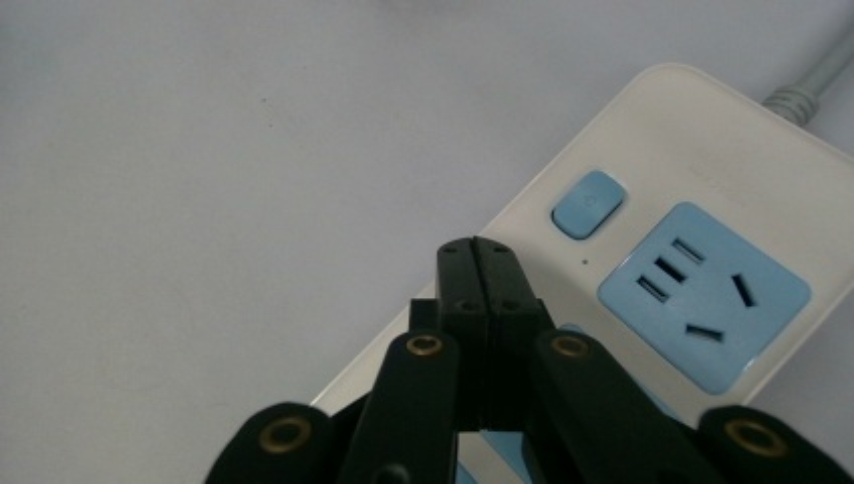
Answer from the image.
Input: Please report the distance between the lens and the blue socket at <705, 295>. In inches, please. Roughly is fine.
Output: The depth is 4 in.
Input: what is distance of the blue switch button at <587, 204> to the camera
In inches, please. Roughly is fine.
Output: It's 4 in away.
